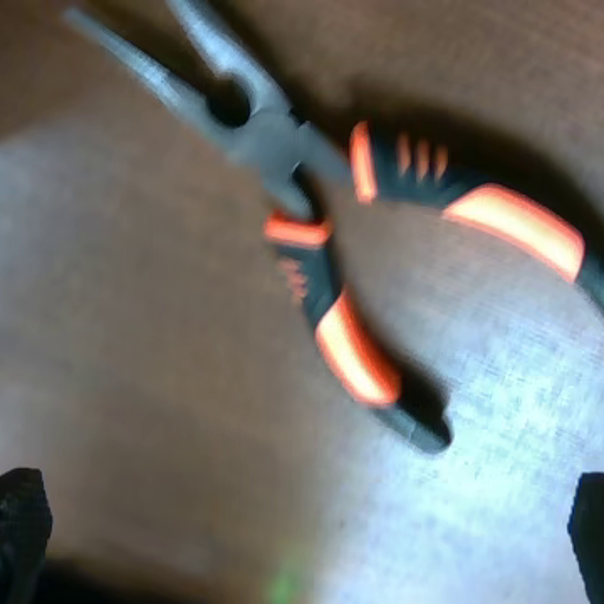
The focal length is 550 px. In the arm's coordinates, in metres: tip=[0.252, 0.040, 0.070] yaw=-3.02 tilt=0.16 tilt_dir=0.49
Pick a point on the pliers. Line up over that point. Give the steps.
Pliers: at (401, 170)
Spot straight below the gripper: (345, 311)
Error right in the picture ≈ 0.012 m
Error up in the picture ≈ 0.042 m
Picture right, in the arm's axes = (cos(yaw), sin(yaw)) = (cos(-3.02), sin(-3.02)) = (-0.993, -0.121)
Picture up, in the arm's axes = (-sin(yaw), cos(yaw)) = (0.121, -0.993)
Move = error right * picture right + error up * picture up = 0.012 * (-0.993, -0.121) + 0.042 * (0.121, -0.993) = (-0.007, -0.043) m
New position = tip + move = (0.252, 0.040) + (-0.007, -0.043) = (0.245, -0.003) m
Distance to move = sqrt((-0.007)^2 + (-0.043)^2) = 0.044 m
Lined up already (within 0.02 m)? 0.044 >= 0.02, so no
